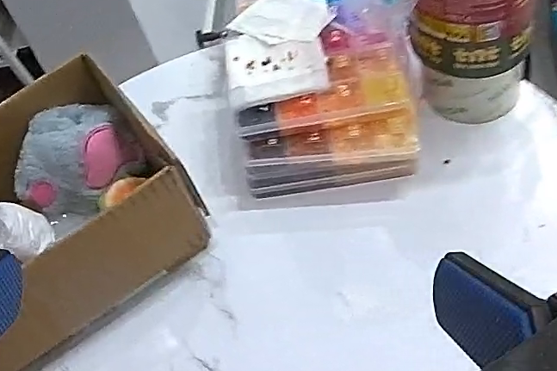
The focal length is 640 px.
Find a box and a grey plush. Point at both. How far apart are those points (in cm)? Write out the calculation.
Box: at (79, 265), depth ~ 39.4 cm
Grey plush: at (75, 157), depth ~ 45.1 cm
Gap across the image ~ 6.6 cm
Depth gap = 45.1 - 39.4 = 5.7 cm
Total distance = sqrt(gap across the image**2 + depth gap**2) = sqrt(6.6**2 + 5.7**2) = 8.7 cm
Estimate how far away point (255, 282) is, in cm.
44.0
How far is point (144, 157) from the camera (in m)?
0.499
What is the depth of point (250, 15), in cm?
53.4
